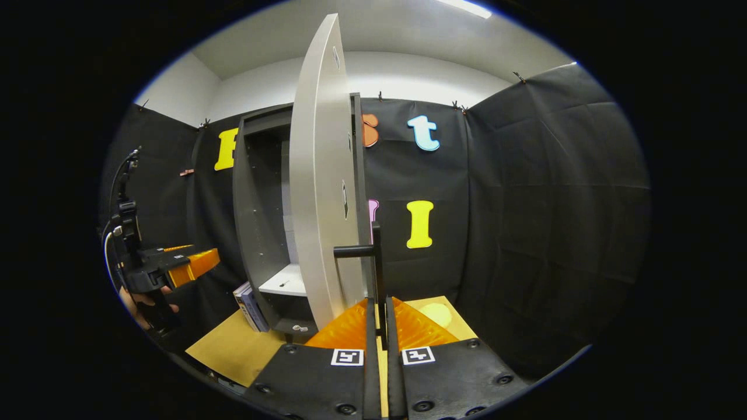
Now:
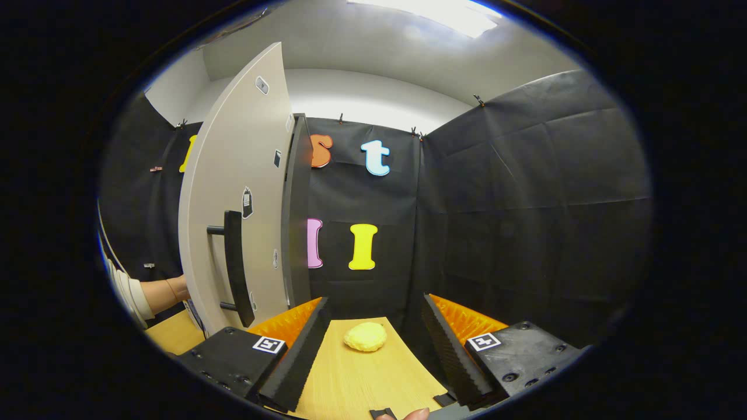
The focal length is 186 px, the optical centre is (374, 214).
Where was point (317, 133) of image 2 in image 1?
[363, 112]
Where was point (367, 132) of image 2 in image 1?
[410, 108]
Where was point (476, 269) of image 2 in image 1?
[533, 244]
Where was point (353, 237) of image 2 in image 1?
[410, 215]
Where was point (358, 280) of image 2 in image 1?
[415, 259]
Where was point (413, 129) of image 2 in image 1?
[454, 103]
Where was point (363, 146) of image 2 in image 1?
[409, 122]
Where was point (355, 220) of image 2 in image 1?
[411, 198]
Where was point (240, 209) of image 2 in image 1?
[343, 209]
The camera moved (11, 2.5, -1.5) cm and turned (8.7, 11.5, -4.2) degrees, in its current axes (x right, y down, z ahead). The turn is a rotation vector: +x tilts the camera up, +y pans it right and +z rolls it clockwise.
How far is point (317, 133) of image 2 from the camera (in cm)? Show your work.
In image 1: (363, 112)
Lens distortion: too large to triangulate
Depth by eye ≈ 103.2 cm
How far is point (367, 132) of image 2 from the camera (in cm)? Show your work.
In image 1: (410, 108)
Lens distortion: too large to triangulate
Depth by eye ≈ 114.9 cm
